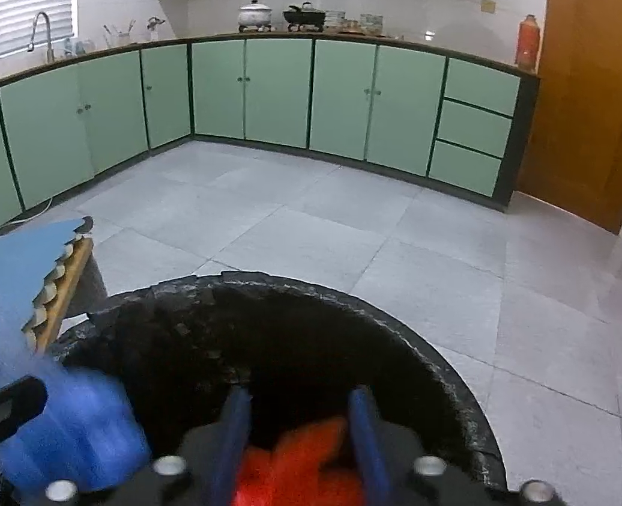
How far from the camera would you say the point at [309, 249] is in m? Around 1.34 meters.
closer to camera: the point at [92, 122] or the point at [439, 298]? The point at [439, 298] is in front.
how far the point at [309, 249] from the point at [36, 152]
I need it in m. Around 1.48 meters.
